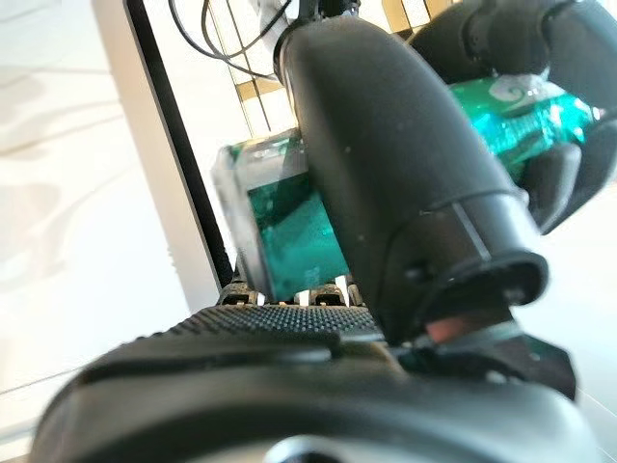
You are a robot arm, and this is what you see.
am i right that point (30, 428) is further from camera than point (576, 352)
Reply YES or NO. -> NO
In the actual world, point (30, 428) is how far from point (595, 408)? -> 26.8 in
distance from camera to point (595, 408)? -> 14.7 in
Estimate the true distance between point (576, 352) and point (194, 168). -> 20.6 in
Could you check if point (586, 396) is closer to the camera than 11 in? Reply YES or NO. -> NO
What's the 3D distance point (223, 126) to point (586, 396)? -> 22.2 in
